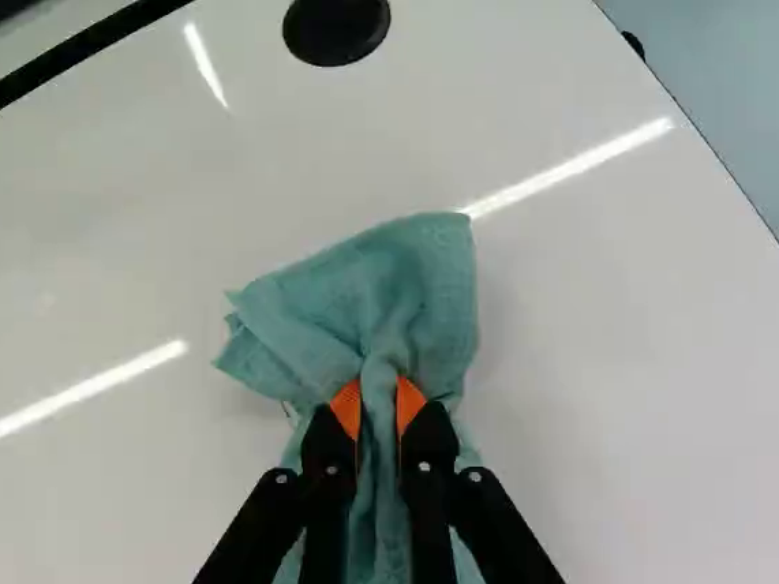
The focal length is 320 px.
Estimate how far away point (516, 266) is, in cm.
21.8
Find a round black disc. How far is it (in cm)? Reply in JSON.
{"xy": [336, 27], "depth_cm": 25.9}
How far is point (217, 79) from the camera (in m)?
0.26
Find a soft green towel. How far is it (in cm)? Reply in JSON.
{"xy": [429, 277], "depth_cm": 14.6}
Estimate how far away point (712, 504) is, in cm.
18.6
